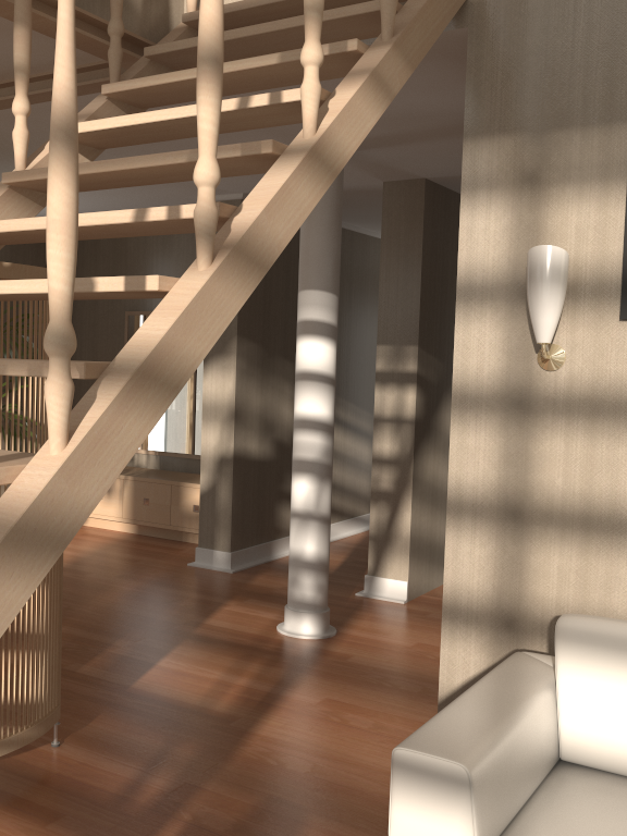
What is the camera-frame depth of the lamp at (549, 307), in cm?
278.2
